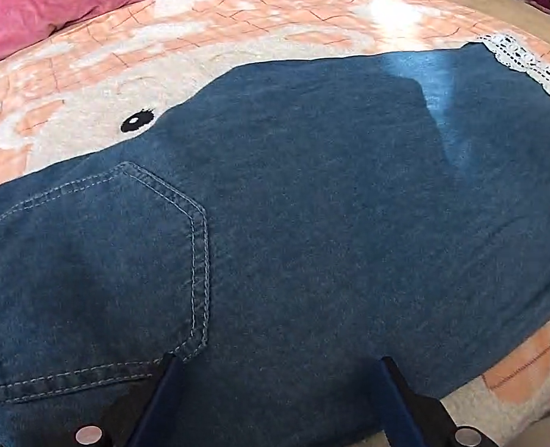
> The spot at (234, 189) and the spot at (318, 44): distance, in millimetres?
248 millimetres
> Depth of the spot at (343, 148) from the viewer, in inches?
6.8 inches
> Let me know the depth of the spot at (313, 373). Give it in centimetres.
11.0 centimetres
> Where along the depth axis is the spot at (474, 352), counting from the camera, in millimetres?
117 millimetres
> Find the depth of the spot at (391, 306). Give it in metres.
0.123 metres
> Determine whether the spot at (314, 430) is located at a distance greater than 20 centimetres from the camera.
Nope
